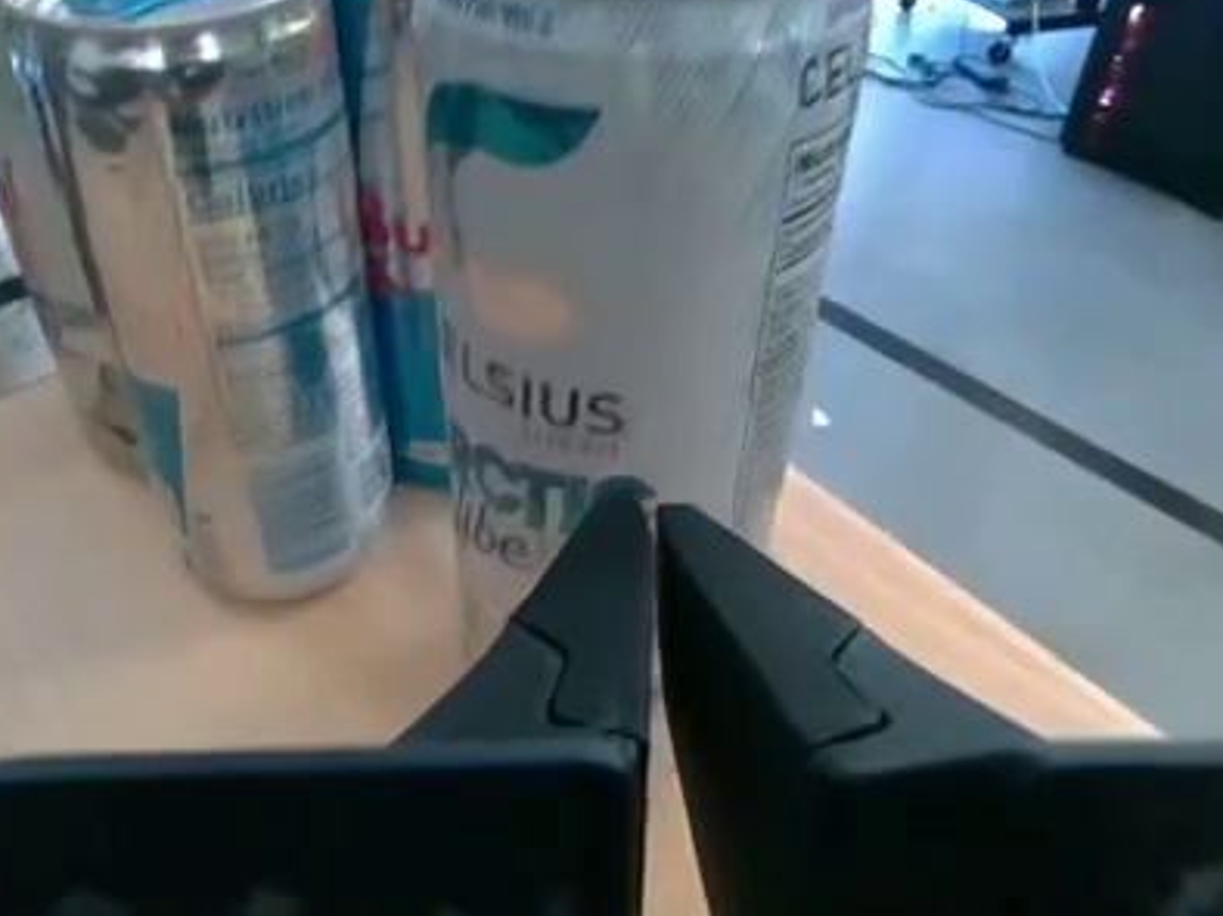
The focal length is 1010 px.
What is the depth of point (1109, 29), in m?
2.498
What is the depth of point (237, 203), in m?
0.171
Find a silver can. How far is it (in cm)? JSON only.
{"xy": [175, 54], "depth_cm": 15.4}
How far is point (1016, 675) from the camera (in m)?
0.221
